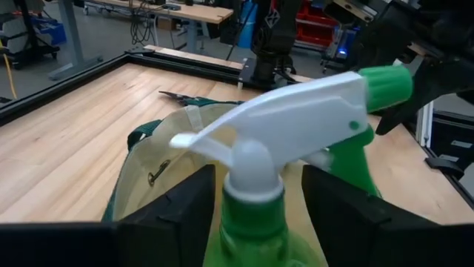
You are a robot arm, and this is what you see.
the green spray bottle near 305,119 left or right of hand = right
measured depth of the green spray bottle near 305,119 = 4 in
